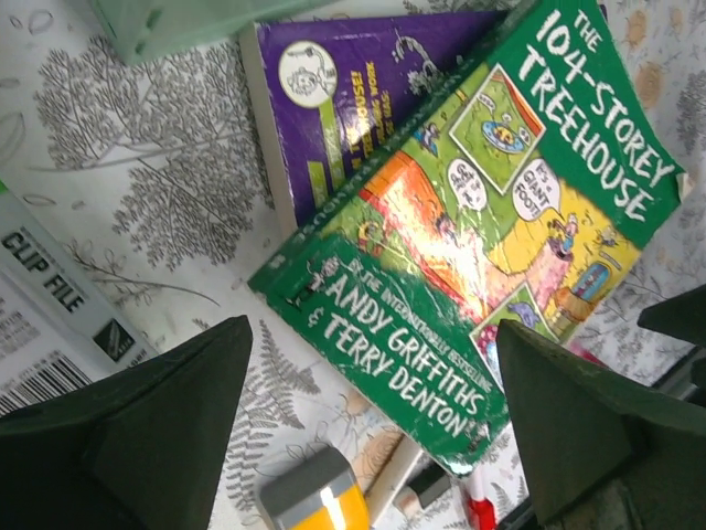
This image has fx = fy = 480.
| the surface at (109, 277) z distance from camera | 18.1 centimeters |
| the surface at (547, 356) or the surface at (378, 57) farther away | The surface at (378, 57) |
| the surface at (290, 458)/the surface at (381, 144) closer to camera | The surface at (381, 144) |
